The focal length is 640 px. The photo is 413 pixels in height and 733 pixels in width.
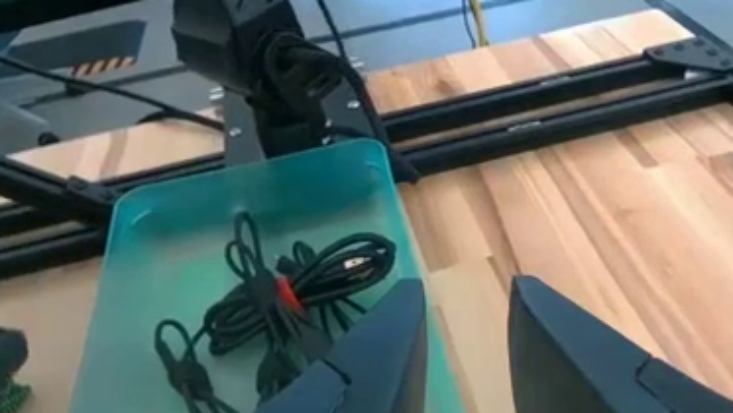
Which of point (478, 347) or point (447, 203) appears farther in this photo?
point (447, 203)

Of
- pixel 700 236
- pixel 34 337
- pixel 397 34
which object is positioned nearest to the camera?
pixel 700 236

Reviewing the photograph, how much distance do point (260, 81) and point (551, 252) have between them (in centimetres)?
22.8

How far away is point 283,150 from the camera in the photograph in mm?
482

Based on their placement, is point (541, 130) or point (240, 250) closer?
point (240, 250)

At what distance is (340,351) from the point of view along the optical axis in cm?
7.6

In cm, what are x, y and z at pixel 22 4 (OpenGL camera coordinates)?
(-43.9, 25.9, -84.0)

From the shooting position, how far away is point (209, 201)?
1.542 ft

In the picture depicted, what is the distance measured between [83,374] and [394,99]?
0.367m

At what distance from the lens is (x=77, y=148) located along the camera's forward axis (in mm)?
630

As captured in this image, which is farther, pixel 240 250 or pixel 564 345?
pixel 240 250

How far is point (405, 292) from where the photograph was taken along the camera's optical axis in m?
0.098

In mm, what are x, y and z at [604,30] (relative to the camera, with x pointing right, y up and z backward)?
(245, 181, -637)

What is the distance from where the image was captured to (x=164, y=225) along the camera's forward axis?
0.471 m

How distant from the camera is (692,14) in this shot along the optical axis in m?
2.319

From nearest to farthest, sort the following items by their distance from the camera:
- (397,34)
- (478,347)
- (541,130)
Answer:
(478,347)
(541,130)
(397,34)

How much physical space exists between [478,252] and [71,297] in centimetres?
29.5

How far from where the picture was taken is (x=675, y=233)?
0.423 metres

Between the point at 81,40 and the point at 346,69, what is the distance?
2786mm

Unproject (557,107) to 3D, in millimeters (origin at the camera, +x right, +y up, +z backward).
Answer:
(168, 87, -549)

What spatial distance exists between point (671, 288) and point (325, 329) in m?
0.219

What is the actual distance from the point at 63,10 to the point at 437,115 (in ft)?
1.931

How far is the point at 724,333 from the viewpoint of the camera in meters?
0.359
